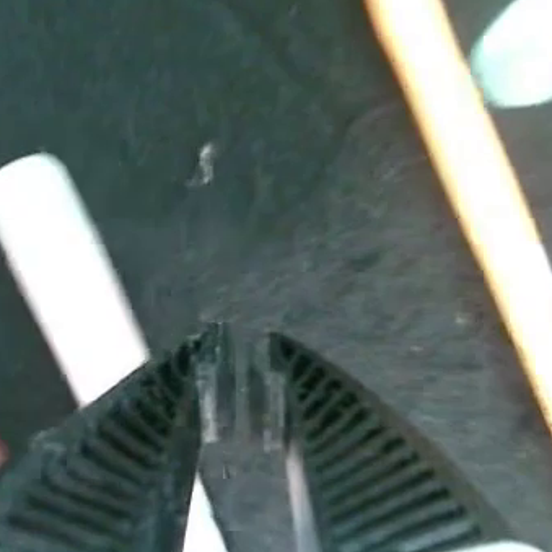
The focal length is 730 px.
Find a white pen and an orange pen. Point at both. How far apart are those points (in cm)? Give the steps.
White pen: at (64, 279), depth ≈ 15.2 cm
Orange pen: at (505, 228), depth ≈ 15.8 cm
Offset in the image plane ≈ 9.4 cm
Depth offset = 15.8 − 15.2 = 0.6 cm
Straight-line distance = √(offset in the image plane² + depth offset²) = √(9.4² + 0.6²) = 9.4 cm
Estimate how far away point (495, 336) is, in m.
0.163
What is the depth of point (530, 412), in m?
0.166
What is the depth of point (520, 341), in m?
0.162
